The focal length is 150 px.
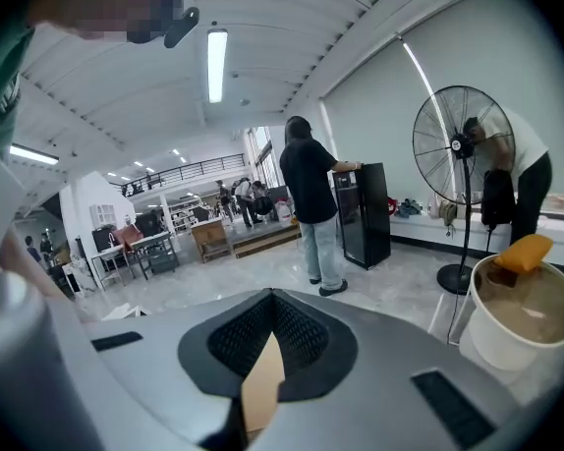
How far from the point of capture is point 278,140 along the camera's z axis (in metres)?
3.826

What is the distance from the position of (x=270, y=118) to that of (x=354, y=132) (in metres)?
2.024

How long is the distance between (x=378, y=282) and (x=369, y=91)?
7.914 ft

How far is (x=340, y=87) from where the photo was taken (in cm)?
180.7

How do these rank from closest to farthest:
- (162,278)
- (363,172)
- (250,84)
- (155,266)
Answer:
1. (363,172)
2. (250,84)
3. (162,278)
4. (155,266)

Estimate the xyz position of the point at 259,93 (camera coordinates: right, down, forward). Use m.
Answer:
(-0.395, -2.462, 2.185)

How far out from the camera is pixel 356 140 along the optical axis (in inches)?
80.20

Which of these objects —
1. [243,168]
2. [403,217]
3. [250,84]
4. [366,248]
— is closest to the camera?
[366,248]

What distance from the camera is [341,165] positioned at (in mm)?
1070

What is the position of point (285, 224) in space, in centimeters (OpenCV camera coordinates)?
(8.0, -2.2, 336.7)

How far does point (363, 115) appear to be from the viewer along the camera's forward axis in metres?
1.734

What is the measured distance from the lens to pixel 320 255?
1203 mm

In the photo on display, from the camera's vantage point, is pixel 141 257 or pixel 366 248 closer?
pixel 366 248

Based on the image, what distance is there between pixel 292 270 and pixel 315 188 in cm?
115.5

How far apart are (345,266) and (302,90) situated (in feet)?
10.310

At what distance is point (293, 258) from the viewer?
214.2 centimetres

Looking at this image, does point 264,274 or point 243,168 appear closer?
point 264,274

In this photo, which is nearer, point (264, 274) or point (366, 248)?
point (366, 248)

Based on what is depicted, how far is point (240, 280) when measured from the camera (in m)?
1.848

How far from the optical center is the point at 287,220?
3354 mm

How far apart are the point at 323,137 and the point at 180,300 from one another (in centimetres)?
338.5

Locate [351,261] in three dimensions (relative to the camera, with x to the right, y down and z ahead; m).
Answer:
(0.817, 0.433, 1.659)

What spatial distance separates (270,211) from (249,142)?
236.3cm
